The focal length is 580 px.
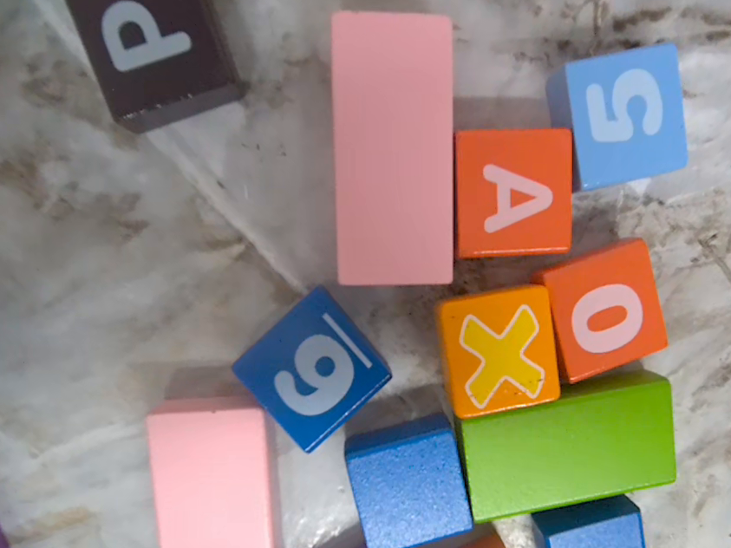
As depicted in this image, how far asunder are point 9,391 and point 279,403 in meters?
0.073

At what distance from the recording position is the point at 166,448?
0.491ft

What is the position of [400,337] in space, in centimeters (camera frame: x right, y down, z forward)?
(1.1, 1.8, 16.4)

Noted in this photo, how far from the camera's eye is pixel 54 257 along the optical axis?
163 mm

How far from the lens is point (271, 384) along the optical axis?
14.9cm

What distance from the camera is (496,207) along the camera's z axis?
0.148m

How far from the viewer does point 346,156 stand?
148 millimetres

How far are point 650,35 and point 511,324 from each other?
8.6 cm

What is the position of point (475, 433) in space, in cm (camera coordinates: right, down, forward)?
(3.0, 4.0, 14.9)

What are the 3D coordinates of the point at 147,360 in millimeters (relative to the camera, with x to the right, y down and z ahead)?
(-57, 23, 164)

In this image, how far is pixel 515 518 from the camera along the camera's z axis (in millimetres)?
166

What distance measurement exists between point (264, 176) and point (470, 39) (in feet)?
0.210

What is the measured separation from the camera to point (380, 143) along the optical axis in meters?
0.148

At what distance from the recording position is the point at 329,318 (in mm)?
149

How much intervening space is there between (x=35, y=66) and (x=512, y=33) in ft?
0.391

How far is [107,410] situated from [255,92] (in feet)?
0.289

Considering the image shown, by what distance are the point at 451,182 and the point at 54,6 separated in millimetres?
103

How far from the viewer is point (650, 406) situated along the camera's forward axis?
149mm
